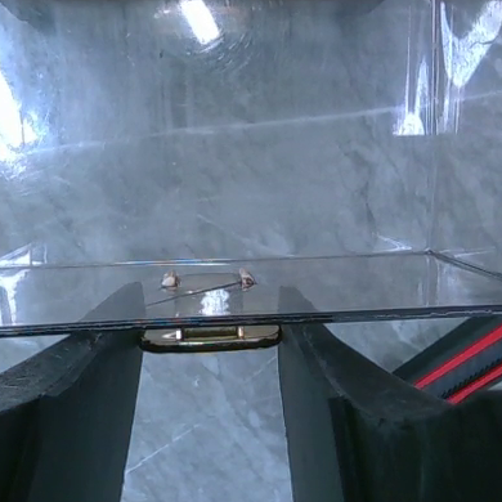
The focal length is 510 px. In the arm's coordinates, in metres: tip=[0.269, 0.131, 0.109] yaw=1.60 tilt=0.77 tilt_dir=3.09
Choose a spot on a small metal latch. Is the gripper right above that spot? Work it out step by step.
Small metal latch: at (179, 339)
Where the gripper would land: (208, 303)
Error right in the picture: about -0.008 m
Error up in the picture: about -0.004 m
Picture right, in the arm's axes = (cos(yaw), sin(yaw)) = (cos(1.60), sin(1.60)) = (-0.029, 1.000)
Picture up, in the arm's axes = (-sin(yaw), cos(yaw)) = (-1.000, -0.029)
Move = error right * picture right + error up * picture up = -0.008 * (-0.029, 1.000) + (-0.004) * (-1.000, -0.029) = (0.004, -0.008) m
Target = tip + move = (0.269, 0.131) + (0.004, -0.008) = (0.273, 0.123) m
Distance to move = sqrt(0.004^2 + (-0.008)^2) = 0.009 m
Lined up (within 0.02 m)? 0.009 < 0.02, so yes
